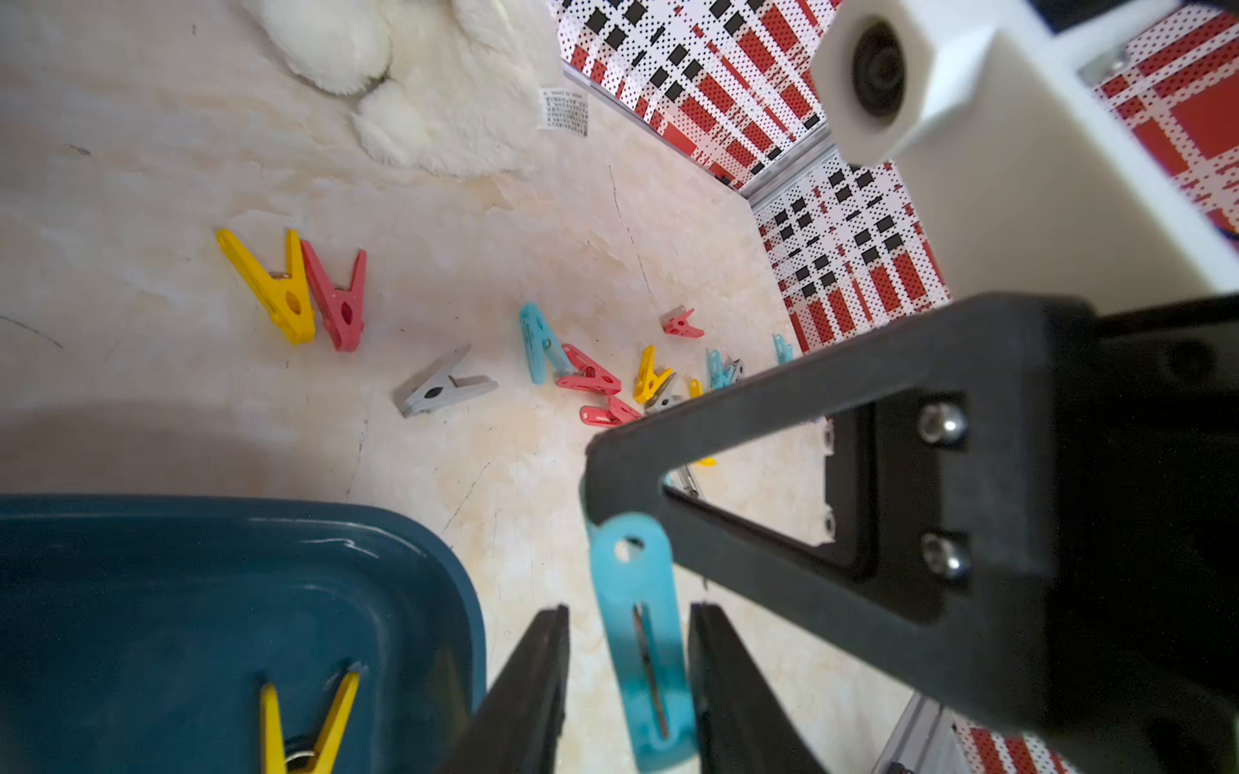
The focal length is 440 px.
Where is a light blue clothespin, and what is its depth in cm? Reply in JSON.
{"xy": [630, 546], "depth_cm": 8.6}
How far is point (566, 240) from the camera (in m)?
0.375
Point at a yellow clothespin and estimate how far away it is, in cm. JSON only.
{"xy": [281, 294], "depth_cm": 20.0}
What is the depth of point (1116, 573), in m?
0.063
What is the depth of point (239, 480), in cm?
17.7
